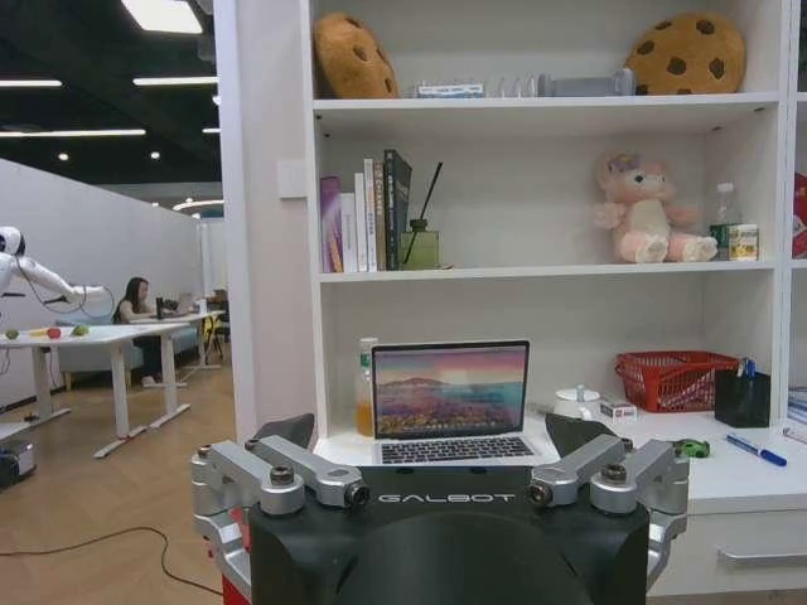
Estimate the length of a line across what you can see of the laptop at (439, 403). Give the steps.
Physical size ≈ 29.1 cm
Edges: (374, 405), (524, 402)
Size in the image = √((524 − 374)² + (405 − 402)²) = 150 px
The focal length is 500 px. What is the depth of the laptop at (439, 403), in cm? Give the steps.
Depth = focal length × physical size / size in the image = 500 × 29.1 / 150 = 97.0 cm
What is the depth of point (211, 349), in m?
6.06
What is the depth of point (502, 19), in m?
1.20
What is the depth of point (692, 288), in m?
1.27
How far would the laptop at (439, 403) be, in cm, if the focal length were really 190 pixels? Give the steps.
Depth = focal length × physical size / size in the image = 190 × 29.1 / 150 = 36.9 cm
